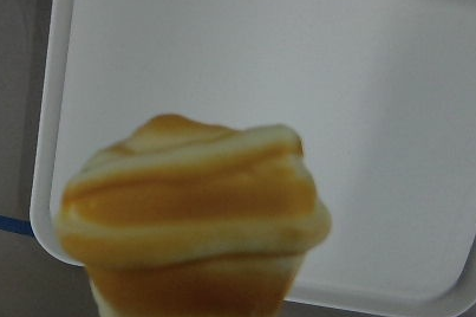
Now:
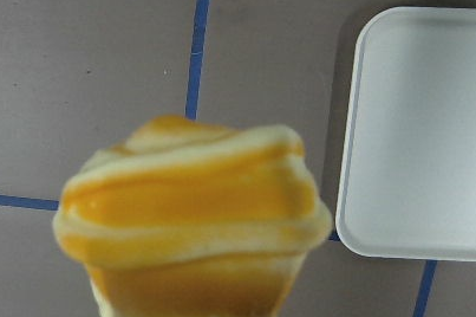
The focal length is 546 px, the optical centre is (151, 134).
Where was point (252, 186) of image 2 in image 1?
moved
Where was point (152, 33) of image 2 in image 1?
out of view
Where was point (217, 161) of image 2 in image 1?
moved
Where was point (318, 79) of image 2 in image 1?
[13, 10]
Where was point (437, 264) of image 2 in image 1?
hidden
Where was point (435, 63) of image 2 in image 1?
[173, 7]
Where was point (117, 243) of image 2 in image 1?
moved
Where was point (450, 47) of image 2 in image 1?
out of view
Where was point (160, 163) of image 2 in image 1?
moved
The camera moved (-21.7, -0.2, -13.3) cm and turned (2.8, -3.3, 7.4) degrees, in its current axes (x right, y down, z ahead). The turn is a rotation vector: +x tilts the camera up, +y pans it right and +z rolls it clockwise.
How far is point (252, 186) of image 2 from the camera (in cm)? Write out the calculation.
Same point in image 1: it moved, so can't triangulate
Depth ≈ 12.1 cm
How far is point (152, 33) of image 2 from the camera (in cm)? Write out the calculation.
Same point in image 1: out of view, so can't triangulate
Depth ≈ 47.3 cm
